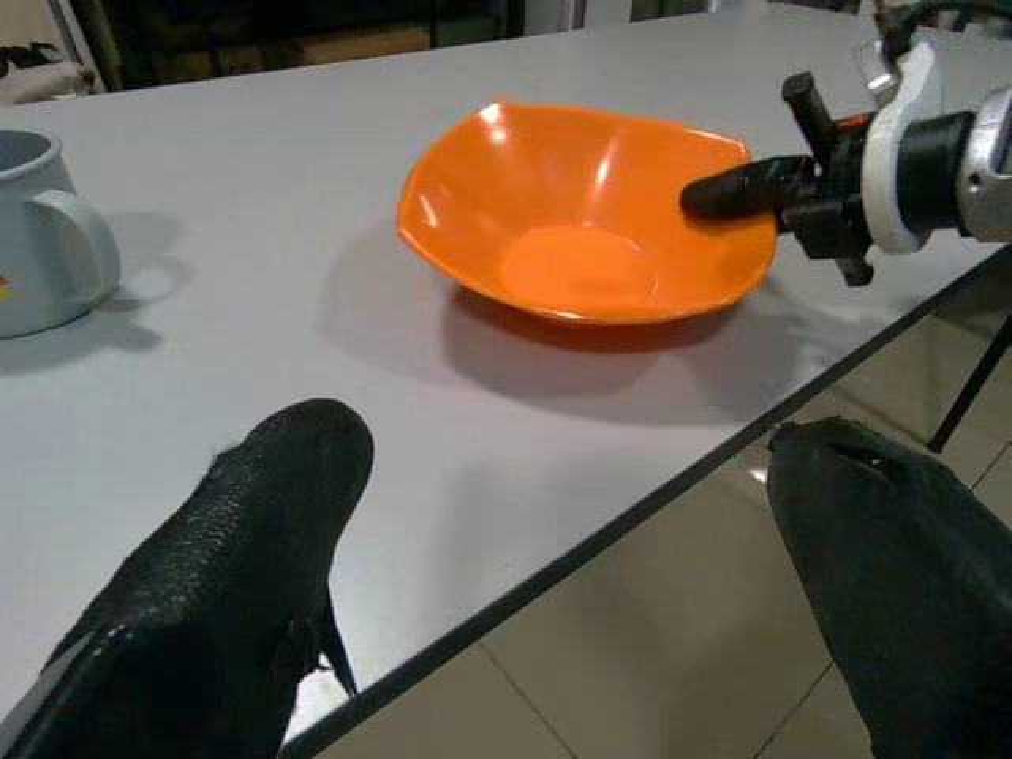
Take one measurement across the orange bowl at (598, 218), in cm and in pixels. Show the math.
True span ≈ 18.3 cm
Endpoints: (404, 191), (773, 243)
Apparent span = √((773 - 404)² + (243 - 191)²) = 373 px
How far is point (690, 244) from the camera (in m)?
0.355
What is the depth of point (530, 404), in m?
0.293
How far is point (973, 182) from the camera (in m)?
0.244
